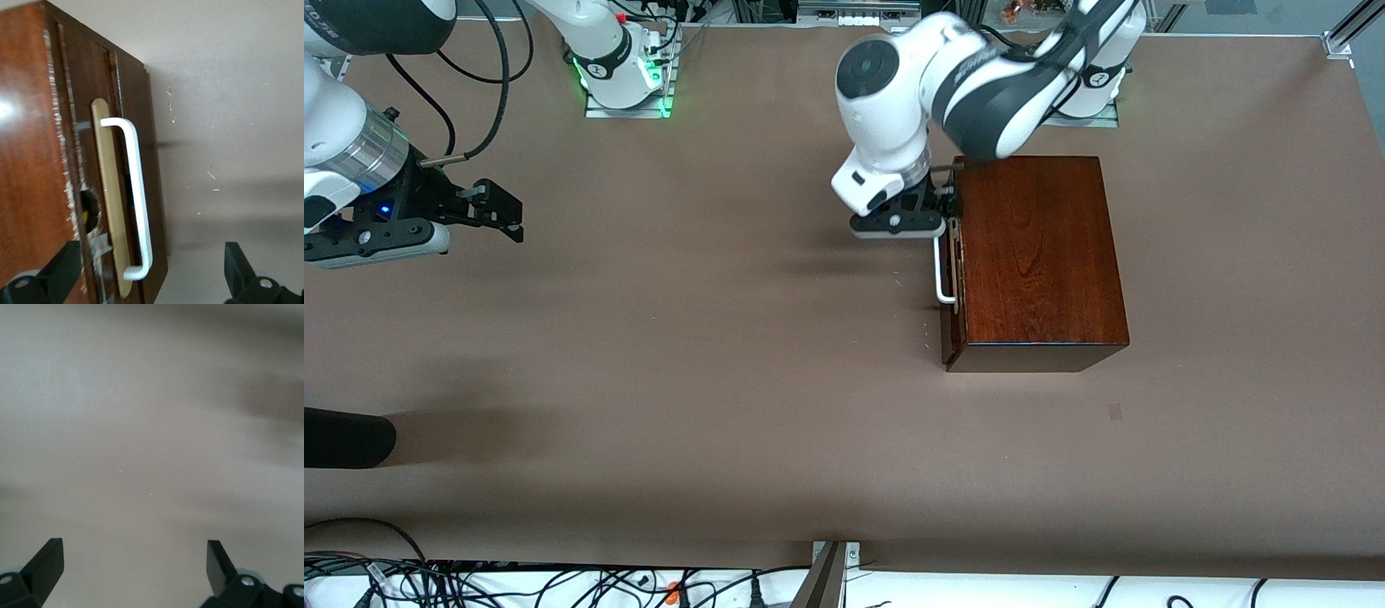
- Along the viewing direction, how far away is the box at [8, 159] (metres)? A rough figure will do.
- 0.22 metres.
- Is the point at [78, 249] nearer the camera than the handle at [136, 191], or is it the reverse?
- The point at [78, 249], I think.
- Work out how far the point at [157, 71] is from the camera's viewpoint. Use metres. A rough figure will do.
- That's 0.38 metres.
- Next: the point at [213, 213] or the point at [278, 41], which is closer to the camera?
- The point at [278, 41] is nearer.
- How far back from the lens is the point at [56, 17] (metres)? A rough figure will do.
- 0.20 metres, roughly.
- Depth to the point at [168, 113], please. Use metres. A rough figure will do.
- The depth is 0.38 metres.
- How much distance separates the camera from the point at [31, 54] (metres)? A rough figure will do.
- Approximately 0.20 metres.
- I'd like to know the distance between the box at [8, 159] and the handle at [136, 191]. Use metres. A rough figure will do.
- It's about 0.11 metres.
